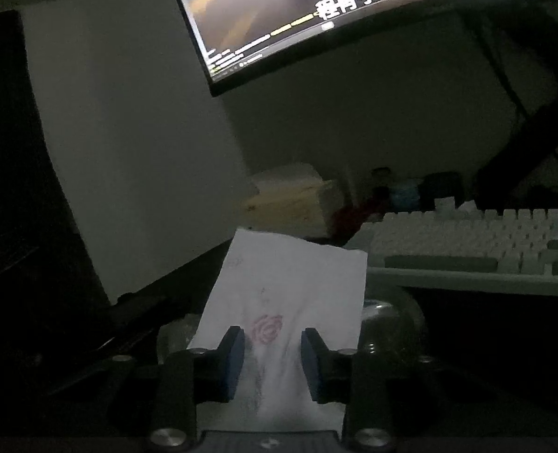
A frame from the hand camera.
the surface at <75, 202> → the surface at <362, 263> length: 47.2 in
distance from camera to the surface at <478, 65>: 16.8 in
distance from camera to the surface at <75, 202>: 42.6 in
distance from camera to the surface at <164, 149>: 37.7 in
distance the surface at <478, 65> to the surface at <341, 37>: 10.8 in
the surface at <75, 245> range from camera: 43.2 in
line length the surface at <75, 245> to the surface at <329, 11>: 45.2 in
